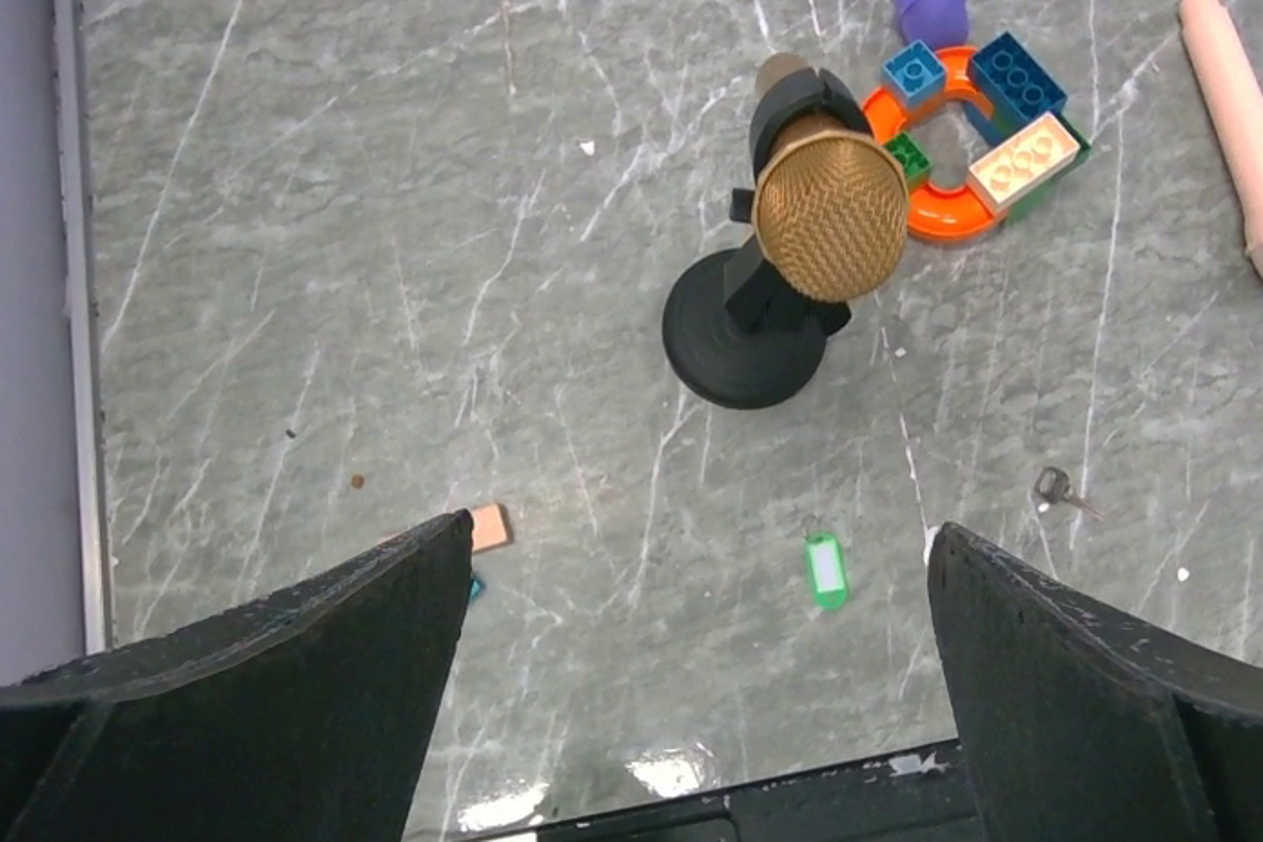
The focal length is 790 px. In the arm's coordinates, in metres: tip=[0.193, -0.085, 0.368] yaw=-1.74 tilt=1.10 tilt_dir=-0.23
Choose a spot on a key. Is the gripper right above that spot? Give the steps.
Key: pixel (1051, 489)
Where the gripper would land: (655, 583)
Gap right in the image ≈ 0.267 m
Gap up in the image ≈ 0.065 m
Image right, in the arm's axes = (cos(yaw), sin(yaw)) = (cos(-1.74), sin(-1.74)) = (-0.168, -0.986)
Image up, in the arm's axes = (-sin(yaw), cos(yaw)) = (0.986, -0.168)
Move = gap right × image right + gap up × image up = 0.267 × (-0.168, -0.986) + 0.065 × (0.986, -0.168) = (0.019, -0.274) m
Goal = tip + move = (0.193, -0.085) + (0.019, -0.274) = (0.212, -0.359) m
Length of the move = √(0.019² + (-0.274)²) = 0.275 m
Lined up (within 0.02 m)? 0.275 ≥ 0.02, so no
